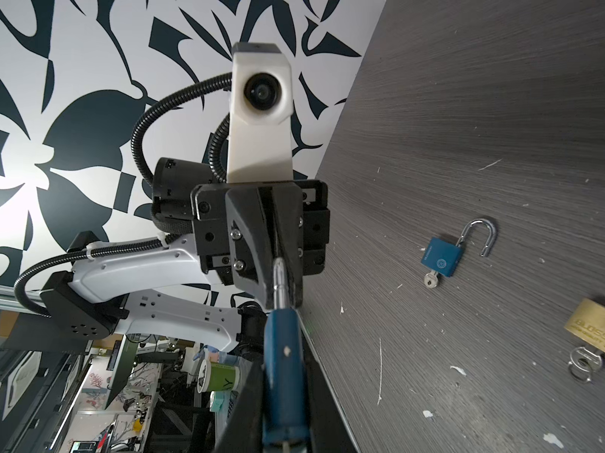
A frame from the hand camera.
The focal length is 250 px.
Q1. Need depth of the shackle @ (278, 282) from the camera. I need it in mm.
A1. 104

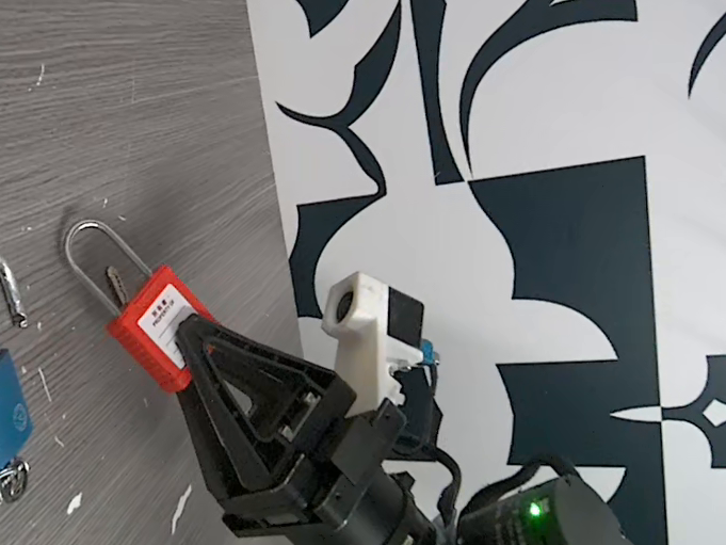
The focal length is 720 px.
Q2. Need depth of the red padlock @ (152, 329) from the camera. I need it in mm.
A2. 327

